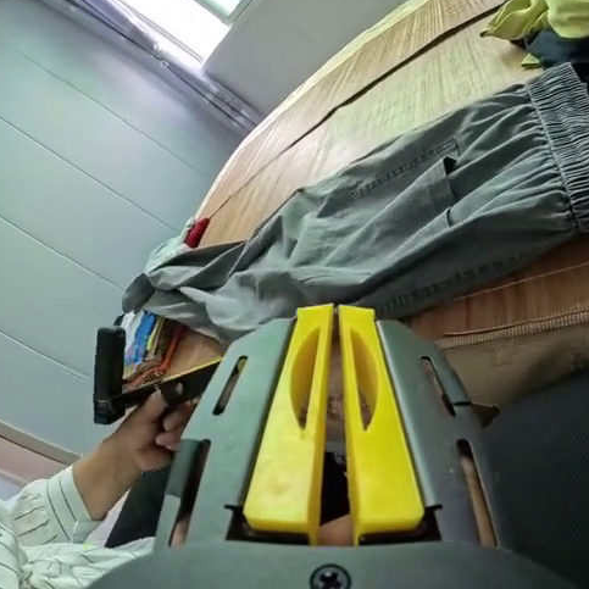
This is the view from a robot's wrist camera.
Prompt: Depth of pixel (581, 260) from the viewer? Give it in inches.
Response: 6.9

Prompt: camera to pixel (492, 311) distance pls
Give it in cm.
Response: 21.8

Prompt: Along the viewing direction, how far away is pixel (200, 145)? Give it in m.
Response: 2.614

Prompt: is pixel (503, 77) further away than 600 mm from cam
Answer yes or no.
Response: No

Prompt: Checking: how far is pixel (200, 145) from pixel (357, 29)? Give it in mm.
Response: 1475

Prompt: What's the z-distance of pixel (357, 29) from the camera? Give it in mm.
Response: 1852

